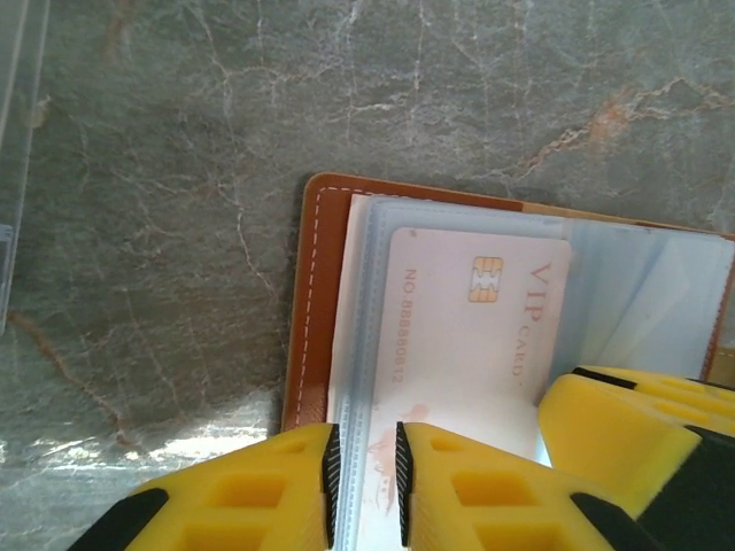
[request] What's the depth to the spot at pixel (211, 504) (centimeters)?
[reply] Roughly 7 cm.
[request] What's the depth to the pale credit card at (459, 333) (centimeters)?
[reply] Roughly 11 cm.
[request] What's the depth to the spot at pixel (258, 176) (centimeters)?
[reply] Roughly 10 cm.
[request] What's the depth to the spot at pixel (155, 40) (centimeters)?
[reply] Roughly 8 cm.
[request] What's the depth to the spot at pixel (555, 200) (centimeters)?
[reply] Roughly 13 cm.
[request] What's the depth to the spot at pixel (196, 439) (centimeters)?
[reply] Roughly 10 cm.
